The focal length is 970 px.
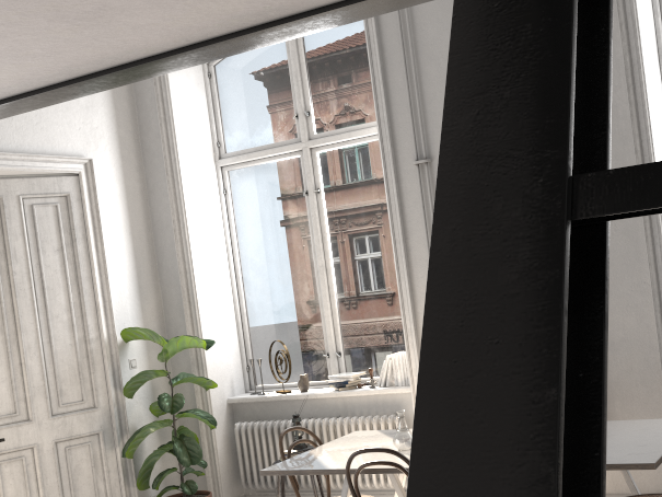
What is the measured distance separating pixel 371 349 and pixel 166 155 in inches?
87.8

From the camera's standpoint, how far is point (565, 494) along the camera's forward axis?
512 mm

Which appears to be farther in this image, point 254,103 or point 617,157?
point 254,103

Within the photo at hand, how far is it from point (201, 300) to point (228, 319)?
1.17ft

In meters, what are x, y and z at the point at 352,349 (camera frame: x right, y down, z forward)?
(0.17, 0.80, 7.61)

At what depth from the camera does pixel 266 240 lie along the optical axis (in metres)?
7.99

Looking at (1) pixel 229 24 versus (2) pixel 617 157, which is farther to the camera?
(2) pixel 617 157

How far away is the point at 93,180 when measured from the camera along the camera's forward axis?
740cm

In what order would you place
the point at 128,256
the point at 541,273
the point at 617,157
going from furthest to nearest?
the point at 128,256
the point at 617,157
the point at 541,273

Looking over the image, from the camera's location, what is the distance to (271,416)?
775cm

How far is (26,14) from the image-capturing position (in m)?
2.22

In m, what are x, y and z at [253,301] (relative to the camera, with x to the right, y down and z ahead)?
(-0.64, 0.44, 8.09)

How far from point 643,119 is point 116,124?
4.05m

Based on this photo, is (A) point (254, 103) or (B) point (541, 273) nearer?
(B) point (541, 273)

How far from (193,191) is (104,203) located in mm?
725

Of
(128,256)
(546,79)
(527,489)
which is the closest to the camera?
(527,489)

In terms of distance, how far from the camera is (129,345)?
7539mm

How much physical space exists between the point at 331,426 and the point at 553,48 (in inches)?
270

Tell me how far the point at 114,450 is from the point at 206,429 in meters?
0.78

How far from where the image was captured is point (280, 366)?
797 centimetres

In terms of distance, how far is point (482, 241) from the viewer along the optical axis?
0.53 meters

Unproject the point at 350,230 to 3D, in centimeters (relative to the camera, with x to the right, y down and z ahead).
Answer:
(16, -14, 758)

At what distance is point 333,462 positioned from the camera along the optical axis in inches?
211
